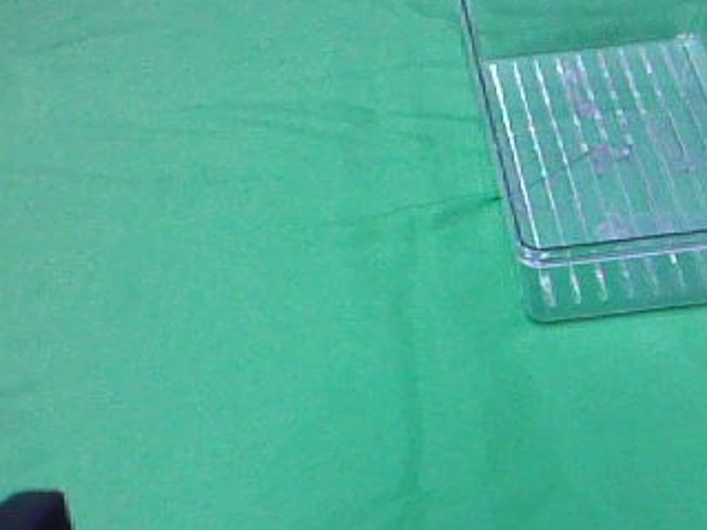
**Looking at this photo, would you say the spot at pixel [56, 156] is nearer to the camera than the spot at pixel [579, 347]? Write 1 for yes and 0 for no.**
0

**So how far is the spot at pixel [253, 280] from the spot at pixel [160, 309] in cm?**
4.1 cm

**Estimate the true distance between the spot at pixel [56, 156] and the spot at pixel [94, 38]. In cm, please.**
9.1 cm

